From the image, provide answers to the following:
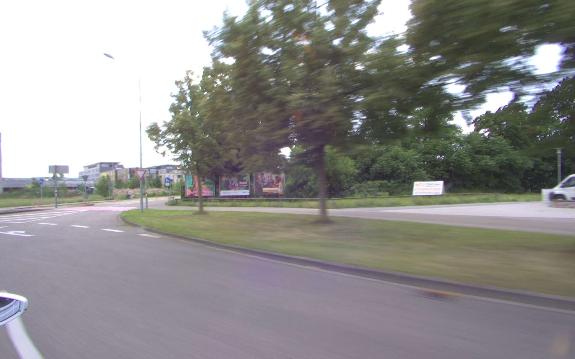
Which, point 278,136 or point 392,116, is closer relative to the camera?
point 278,136

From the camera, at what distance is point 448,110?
9.84m

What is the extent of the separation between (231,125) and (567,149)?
35.6 ft

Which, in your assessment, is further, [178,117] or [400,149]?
[400,149]

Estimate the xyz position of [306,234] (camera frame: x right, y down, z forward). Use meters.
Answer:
(0.65, 1.66, 10.36)

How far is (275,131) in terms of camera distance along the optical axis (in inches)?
387

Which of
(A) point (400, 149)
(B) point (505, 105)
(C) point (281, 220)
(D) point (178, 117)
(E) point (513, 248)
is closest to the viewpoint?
(E) point (513, 248)

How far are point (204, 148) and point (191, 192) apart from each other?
21625mm

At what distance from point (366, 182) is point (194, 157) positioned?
26.3 metres

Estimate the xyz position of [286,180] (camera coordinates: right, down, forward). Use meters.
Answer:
(-0.14, -0.52, 34.99)

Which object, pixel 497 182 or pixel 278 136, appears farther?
pixel 497 182

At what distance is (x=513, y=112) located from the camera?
8423mm

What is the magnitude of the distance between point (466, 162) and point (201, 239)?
38922mm

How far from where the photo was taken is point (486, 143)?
4035 centimetres

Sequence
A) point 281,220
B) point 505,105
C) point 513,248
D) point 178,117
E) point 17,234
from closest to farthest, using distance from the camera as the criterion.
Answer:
point 513,248 < point 505,105 < point 17,234 < point 281,220 < point 178,117

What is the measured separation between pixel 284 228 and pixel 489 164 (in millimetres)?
37151

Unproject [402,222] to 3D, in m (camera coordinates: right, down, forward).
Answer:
(5.15, 1.62, 13.22)

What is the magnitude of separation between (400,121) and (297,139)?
211 inches

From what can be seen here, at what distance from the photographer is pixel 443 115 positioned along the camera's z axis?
1086 centimetres

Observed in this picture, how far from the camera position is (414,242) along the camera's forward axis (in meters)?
8.89

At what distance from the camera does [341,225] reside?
12.7m

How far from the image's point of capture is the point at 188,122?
1645 centimetres

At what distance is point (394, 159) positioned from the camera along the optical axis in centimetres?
3938
